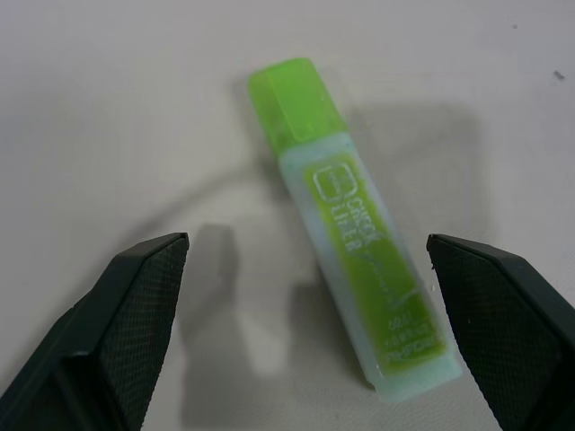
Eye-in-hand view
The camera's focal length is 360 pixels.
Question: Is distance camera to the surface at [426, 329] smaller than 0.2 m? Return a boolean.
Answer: true

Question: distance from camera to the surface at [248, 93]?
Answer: The surface at [248, 93] sits about 0.132 m away.

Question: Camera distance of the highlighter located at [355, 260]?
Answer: Around 0.098 m.

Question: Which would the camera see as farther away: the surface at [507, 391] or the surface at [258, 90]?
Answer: The surface at [258, 90], I'd say.

